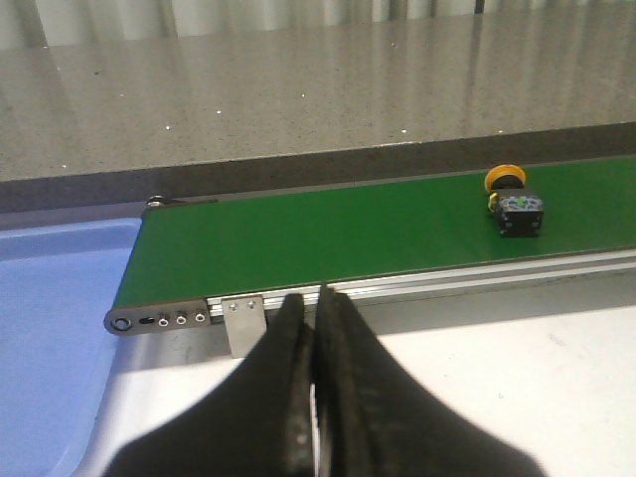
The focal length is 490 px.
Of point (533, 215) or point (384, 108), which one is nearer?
point (533, 215)

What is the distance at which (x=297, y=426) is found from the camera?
0.244 ft

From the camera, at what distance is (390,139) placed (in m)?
0.57

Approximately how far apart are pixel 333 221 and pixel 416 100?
0.913 ft

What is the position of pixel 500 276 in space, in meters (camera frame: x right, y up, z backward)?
(0.153, -0.051, -0.414)

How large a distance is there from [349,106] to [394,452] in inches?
24.78

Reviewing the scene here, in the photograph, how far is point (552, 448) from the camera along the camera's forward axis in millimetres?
344

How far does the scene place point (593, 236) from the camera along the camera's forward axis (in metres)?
0.43

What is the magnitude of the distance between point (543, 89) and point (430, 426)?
69.8 cm

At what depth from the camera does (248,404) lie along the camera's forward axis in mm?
72

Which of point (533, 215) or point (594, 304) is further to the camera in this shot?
point (594, 304)

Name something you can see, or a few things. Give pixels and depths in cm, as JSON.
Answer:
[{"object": "blue tray", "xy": [50, 328], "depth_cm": 47.0}]

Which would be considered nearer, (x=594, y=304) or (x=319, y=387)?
(x=319, y=387)

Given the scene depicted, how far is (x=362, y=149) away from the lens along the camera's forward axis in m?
0.55

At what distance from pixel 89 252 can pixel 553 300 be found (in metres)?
0.50

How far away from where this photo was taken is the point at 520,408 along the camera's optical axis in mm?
372

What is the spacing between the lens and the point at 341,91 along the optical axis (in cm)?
71.8

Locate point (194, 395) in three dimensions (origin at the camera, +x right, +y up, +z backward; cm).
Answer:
(-10.1, -14.5, -39.9)
